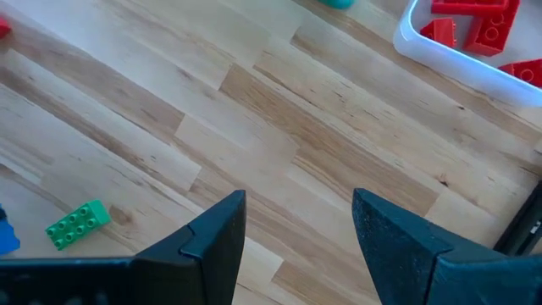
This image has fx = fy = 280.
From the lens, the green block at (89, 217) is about 0.324 m away.
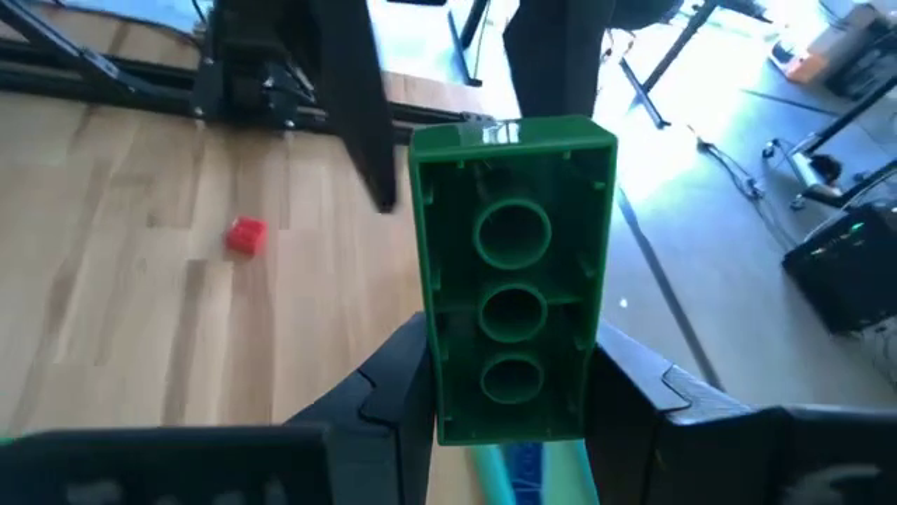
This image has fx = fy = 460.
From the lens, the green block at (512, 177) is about 0.081 m away.
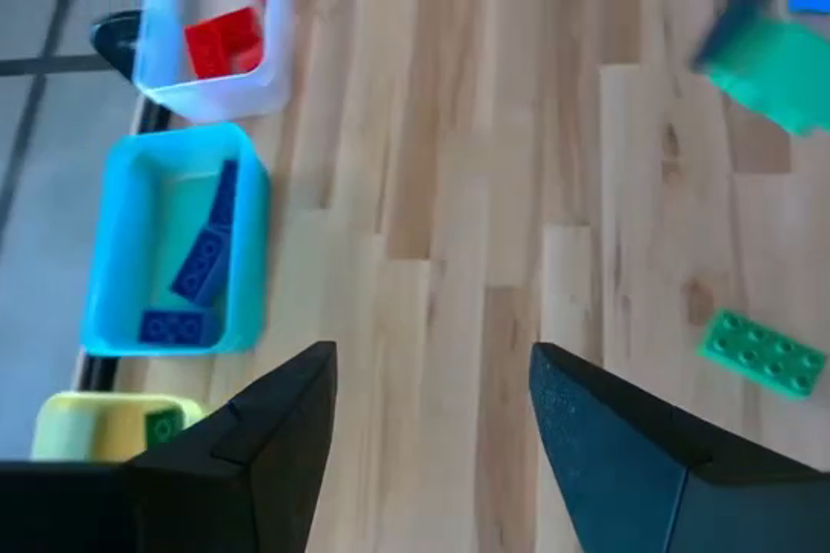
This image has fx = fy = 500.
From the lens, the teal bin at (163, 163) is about 0.455 m away.
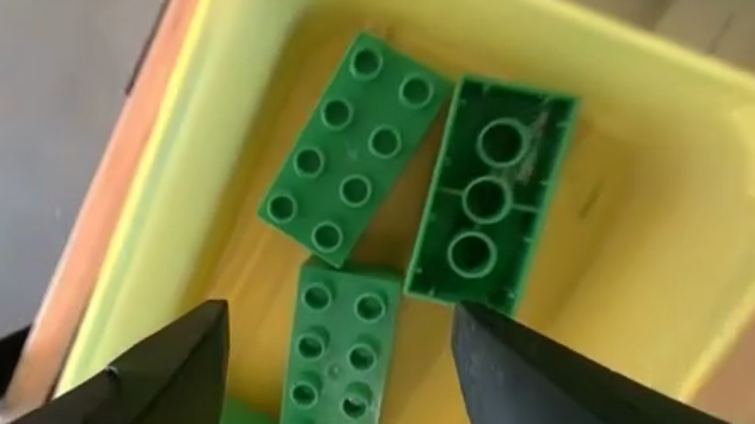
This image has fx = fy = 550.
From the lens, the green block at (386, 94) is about 0.156 m away.
